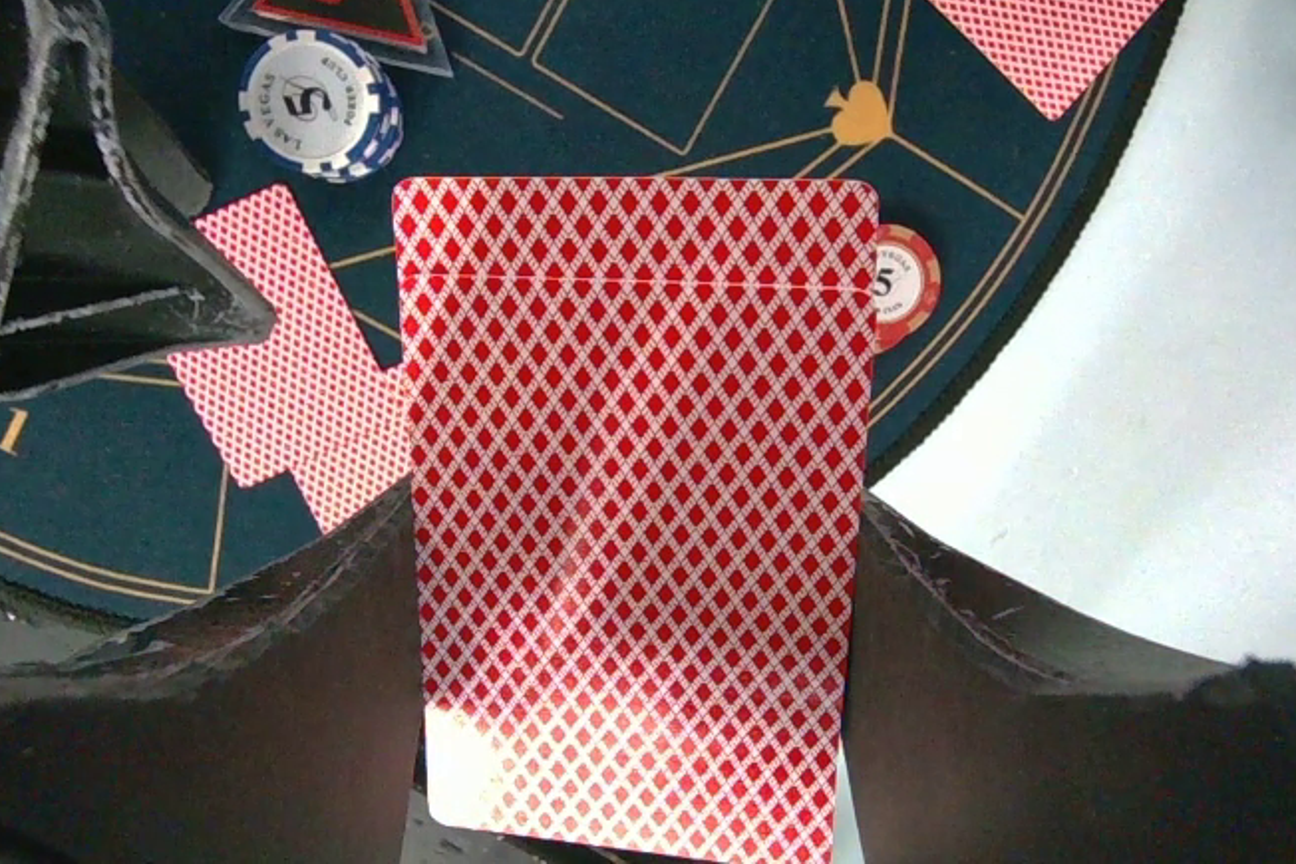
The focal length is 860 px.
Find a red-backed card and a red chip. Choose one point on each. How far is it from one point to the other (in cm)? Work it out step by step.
Red-backed card: pixel (641, 326), depth ≈ 11.1 cm
Red chip: pixel (909, 269), depth ≈ 29.6 cm
Gap across the image ≈ 10.0 cm
Depth gap = 29.6 − 11.1 = 18.5 cm
Distance = √(gap across the image² + depth gap²) = √(10.0² + 18.5²) = 21.0 cm
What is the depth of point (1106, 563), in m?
0.338
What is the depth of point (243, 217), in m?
0.283
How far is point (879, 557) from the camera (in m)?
0.104
